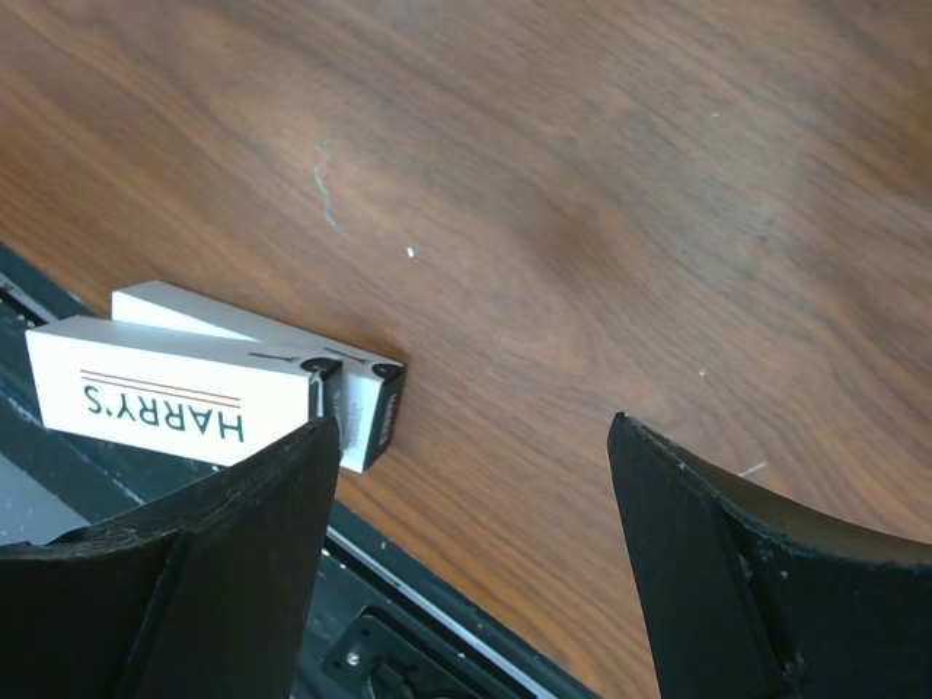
Q1. Does the box @ <195, 396> lie closer than 20in to the tips of the claw?
A1. yes

